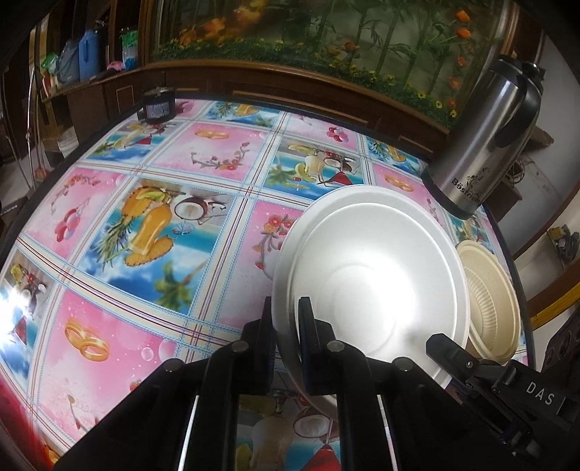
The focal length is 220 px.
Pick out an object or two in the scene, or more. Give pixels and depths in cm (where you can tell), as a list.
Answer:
- small dark jar (158, 105): 26.4 cm
- white foam bowl (377, 286): 16.2 cm
- steel thermos jug (486, 145)
- desk (152, 225): 18.0 cm

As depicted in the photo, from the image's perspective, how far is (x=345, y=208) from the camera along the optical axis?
0.144 meters

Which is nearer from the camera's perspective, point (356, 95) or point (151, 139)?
point (151, 139)

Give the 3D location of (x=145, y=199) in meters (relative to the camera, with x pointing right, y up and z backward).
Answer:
(-0.147, 0.048, -0.195)

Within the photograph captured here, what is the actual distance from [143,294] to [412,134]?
48.75 inches

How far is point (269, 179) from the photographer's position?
0.245 m

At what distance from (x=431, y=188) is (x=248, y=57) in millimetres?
998

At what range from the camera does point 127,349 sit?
11.7cm

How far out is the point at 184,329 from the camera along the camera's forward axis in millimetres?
137

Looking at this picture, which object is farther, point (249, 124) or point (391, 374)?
point (249, 124)

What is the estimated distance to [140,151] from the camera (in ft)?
0.784

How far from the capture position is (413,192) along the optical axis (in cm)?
30.3

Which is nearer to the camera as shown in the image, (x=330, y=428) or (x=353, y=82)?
(x=330, y=428)

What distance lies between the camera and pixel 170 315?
0.141 m

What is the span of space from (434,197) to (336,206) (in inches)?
11.19

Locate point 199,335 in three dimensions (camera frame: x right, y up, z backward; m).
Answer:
(-0.061, -0.062, -0.138)

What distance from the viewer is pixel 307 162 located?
281mm

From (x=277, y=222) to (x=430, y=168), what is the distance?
1.009 ft
